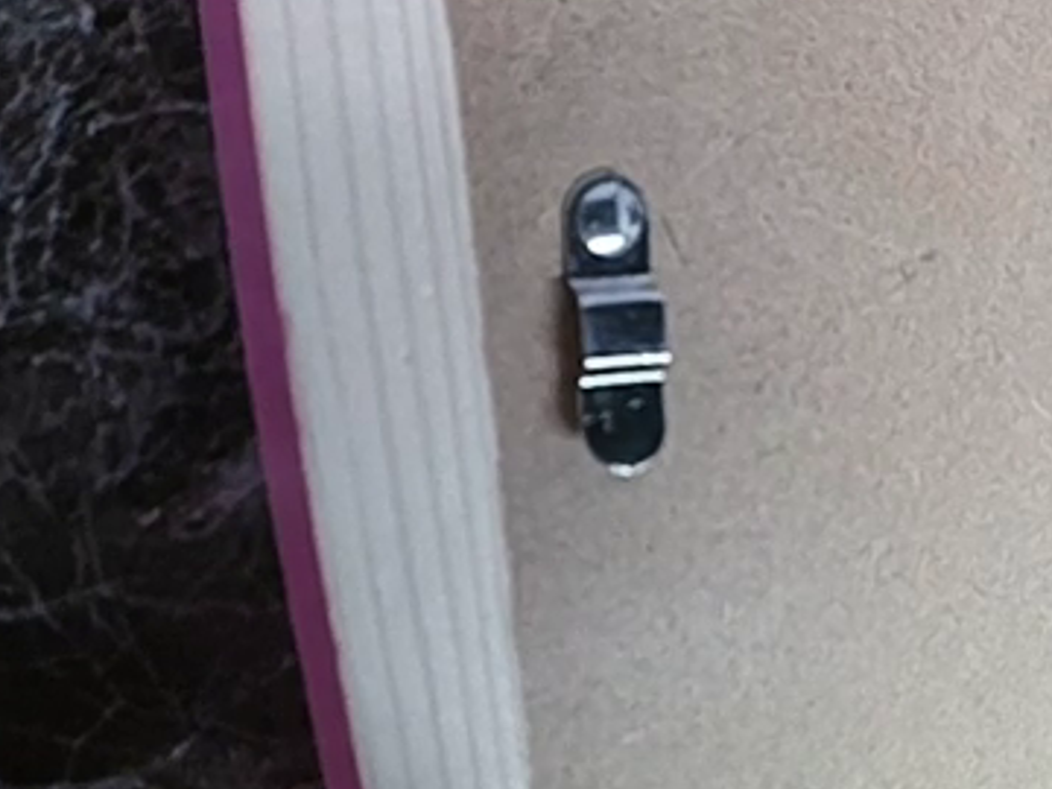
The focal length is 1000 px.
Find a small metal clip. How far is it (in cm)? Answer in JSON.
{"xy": [603, 220], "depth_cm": 8.6}
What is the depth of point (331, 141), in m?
0.070
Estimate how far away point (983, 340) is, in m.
0.103
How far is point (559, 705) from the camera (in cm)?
9.5
